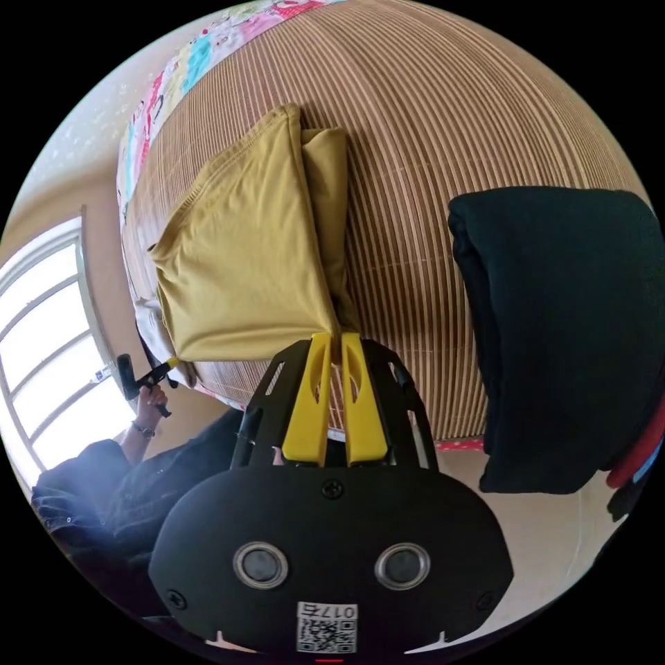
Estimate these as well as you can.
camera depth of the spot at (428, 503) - 1.5 inches
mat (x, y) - (429, 208)
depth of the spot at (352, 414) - 2.9 inches
